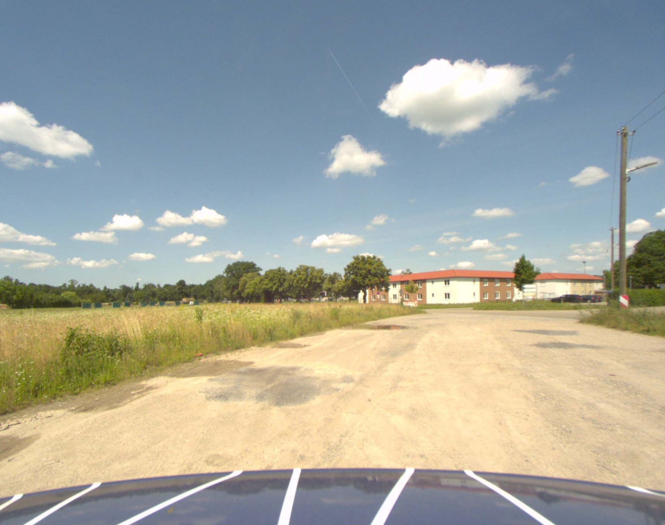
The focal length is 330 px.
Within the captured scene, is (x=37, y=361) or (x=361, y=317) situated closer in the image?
(x=37, y=361)

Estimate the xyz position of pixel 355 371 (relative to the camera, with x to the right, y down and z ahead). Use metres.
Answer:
(0.52, 2.60, 7.81)

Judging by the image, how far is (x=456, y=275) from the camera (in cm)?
6931

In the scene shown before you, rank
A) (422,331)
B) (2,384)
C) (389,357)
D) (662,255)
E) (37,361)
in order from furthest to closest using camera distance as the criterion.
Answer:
1. (662,255)
2. (422,331)
3. (389,357)
4. (37,361)
5. (2,384)

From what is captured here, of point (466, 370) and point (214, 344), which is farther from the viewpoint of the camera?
point (214, 344)

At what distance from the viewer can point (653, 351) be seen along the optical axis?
9.61 meters

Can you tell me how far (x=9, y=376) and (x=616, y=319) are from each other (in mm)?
18601

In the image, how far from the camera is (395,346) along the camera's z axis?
1165 cm

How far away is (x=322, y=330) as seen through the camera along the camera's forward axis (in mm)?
16625

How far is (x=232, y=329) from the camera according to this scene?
38.6ft

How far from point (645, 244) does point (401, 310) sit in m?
80.7

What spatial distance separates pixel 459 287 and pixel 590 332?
5751 cm

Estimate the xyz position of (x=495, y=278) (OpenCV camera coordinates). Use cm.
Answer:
(3460, 391, 7608)

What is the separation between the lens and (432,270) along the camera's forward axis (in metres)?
79.1

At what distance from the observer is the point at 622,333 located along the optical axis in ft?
43.2

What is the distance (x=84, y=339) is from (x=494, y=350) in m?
11.3

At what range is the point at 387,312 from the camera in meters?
30.7

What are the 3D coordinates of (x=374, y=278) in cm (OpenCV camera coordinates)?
(710, 298, 5955)

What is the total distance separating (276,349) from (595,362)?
28.1 ft

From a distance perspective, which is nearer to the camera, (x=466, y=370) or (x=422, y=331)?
(x=466, y=370)

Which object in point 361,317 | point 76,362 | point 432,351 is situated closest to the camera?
point 76,362

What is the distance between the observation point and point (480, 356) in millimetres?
9233

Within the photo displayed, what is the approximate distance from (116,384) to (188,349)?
10.2ft
